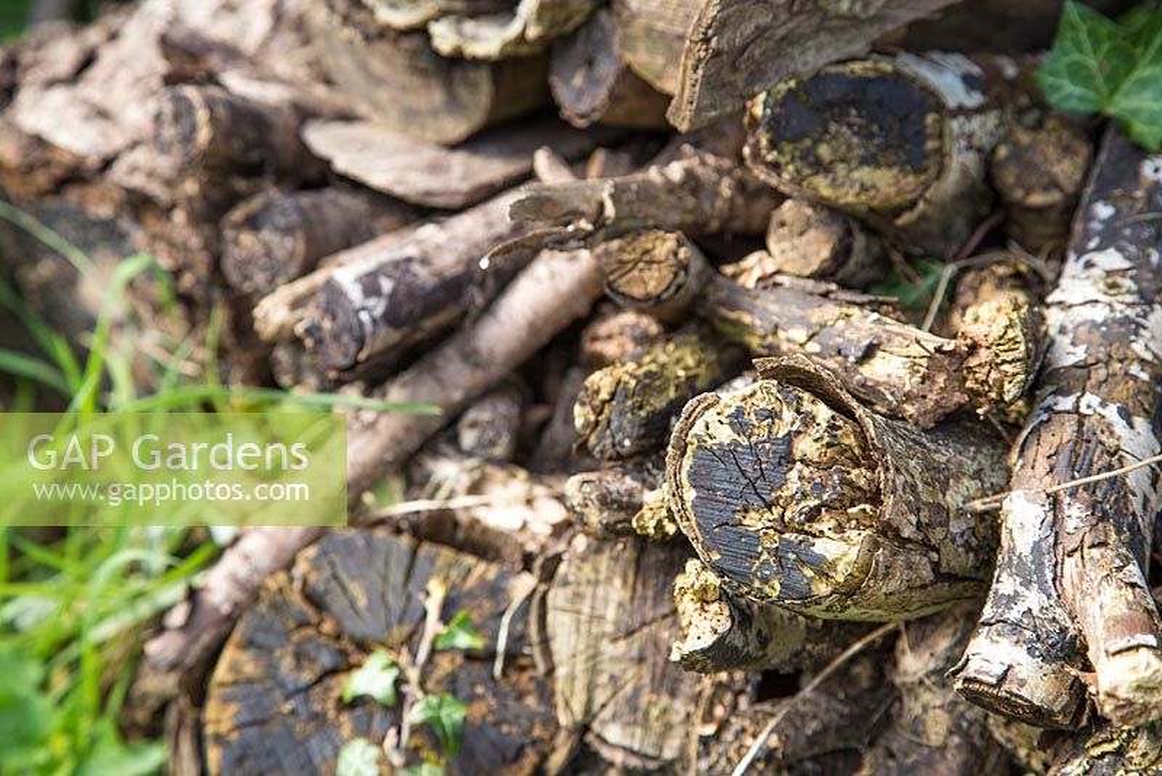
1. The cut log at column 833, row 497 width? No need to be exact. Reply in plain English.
Looks like 8 cm.
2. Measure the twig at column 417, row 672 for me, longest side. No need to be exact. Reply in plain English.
That's around 8 cm.
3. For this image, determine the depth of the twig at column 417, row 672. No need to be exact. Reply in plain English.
Looks like 70 cm.
